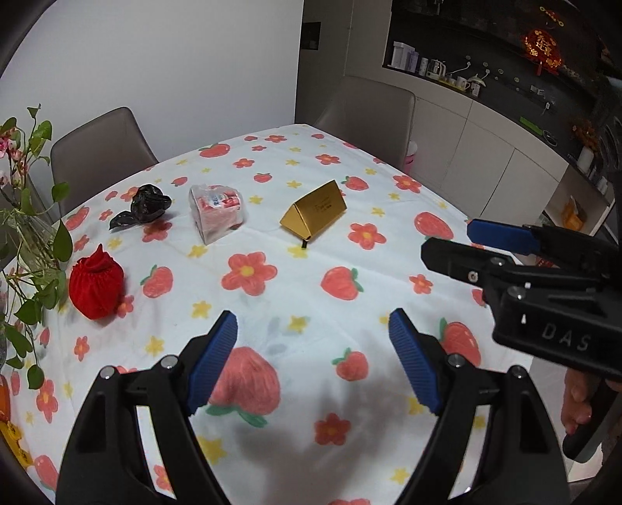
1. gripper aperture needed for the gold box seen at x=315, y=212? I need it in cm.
It measures about 5.7 cm.
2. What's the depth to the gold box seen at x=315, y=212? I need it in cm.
About 31.7 cm from the camera.
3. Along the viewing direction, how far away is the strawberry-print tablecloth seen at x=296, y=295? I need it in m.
About 0.269 m.
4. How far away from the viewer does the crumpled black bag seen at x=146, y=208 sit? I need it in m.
I'd estimate 0.298 m.
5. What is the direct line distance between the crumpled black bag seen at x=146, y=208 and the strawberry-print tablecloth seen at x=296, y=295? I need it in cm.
It comes to 26.5 cm.
